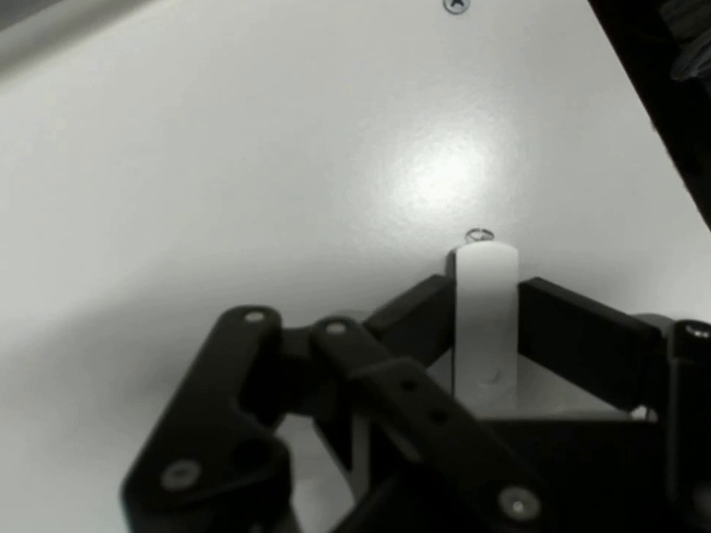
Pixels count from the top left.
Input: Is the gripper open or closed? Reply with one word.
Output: Closed
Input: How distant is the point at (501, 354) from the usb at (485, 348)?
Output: About 0.005 m.
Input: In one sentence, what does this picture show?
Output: A black robotic gripper is holding a small white rectangular object over a plain, pale surface.
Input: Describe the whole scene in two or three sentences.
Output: A black two-fingered gripper reaches in from the bottom of the view and holds a small, flat white object with a little metal ring at its end. Beneath it is a smooth, pale surface with a bright reflection and a screw near the top edge of the picture. A dark area lies beyond the surface at the upper right.
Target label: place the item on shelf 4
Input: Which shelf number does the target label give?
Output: The label gives shelf number 4.
